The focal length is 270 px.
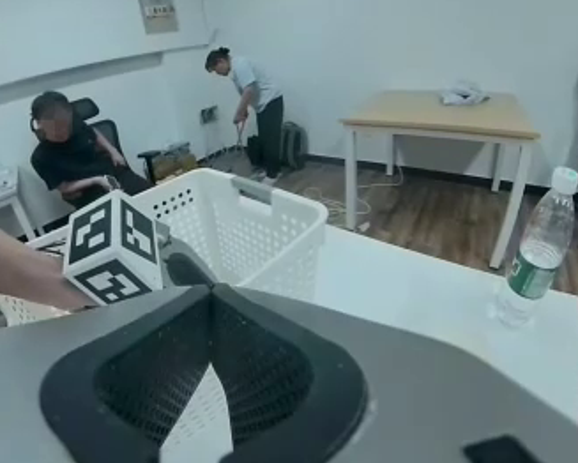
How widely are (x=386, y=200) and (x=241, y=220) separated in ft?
6.355

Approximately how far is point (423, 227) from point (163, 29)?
120.74 inches

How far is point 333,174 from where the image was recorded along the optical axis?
2611 mm

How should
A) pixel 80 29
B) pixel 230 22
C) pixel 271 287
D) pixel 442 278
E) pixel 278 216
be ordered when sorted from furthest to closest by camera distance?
pixel 230 22 → pixel 80 29 → pixel 442 278 → pixel 278 216 → pixel 271 287

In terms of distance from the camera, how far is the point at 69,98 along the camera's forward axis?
1.696 meters

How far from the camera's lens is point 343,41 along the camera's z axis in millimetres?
2004

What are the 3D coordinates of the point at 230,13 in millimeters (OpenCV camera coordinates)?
(-522, -2391, 2288)

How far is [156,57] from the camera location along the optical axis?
86.86 inches

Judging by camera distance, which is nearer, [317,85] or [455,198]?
[455,198]

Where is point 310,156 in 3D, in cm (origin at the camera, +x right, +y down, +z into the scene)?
(24.9, -79.7, 288.9)

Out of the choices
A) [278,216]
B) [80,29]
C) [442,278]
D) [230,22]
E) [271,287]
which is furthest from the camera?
[230,22]

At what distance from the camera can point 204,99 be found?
2881 mm

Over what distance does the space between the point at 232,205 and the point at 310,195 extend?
1963mm

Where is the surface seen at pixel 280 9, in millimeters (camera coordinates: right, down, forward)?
(40, -2098, 2053)

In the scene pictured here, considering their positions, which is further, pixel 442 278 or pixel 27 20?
pixel 27 20

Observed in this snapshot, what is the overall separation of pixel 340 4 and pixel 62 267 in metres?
2.600

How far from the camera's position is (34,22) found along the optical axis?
111.6 cm

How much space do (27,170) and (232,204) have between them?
8.416ft

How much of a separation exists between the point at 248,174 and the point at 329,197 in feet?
3.213

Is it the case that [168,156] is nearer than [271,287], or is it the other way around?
[271,287]

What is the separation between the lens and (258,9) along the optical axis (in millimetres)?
2134

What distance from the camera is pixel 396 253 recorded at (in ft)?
1.805

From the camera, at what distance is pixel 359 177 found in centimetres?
247.8
